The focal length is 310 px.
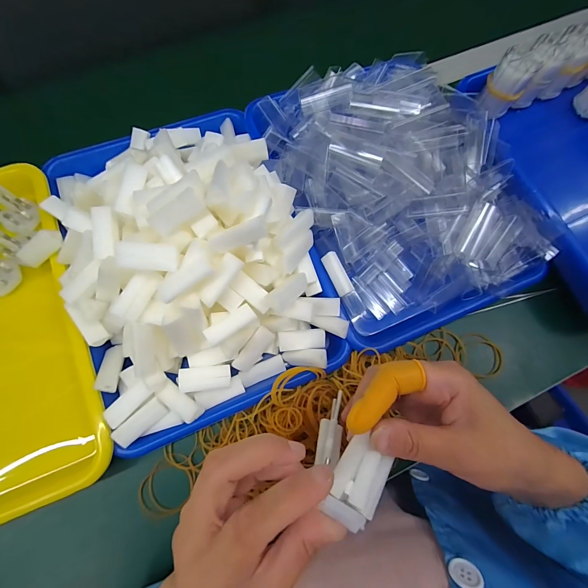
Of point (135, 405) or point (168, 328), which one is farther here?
point (135, 405)

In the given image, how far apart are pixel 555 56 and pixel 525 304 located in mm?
276

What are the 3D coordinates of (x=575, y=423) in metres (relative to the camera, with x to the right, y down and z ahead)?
(0.515, 0.237, 0.560)

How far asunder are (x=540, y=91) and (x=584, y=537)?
1.518 feet

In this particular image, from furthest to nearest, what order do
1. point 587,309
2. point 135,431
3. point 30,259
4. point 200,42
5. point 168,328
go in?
point 200,42 → point 587,309 → point 30,259 → point 135,431 → point 168,328

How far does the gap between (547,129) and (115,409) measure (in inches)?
25.44

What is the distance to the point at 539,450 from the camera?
18.5 centimetres

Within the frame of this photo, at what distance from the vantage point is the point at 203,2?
4.982ft

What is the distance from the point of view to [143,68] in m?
1.552

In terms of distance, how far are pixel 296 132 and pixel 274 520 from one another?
1.183 feet

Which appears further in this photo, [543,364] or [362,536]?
[543,364]

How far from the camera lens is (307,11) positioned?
1573mm

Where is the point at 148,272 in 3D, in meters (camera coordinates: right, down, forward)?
(-0.120, -0.017, 0.251)

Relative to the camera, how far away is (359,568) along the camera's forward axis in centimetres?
21.9

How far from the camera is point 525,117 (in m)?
0.454

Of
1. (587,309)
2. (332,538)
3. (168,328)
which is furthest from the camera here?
(587,309)

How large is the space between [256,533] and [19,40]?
1.761 meters

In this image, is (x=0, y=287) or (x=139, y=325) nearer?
(x=139, y=325)

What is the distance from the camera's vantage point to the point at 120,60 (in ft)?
4.807

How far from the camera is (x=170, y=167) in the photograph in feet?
0.901

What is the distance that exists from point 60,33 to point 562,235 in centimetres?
181.6

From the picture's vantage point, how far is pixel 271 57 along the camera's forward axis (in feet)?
5.639

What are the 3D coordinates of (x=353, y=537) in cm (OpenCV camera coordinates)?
(4.9, 19.8, 24.9)
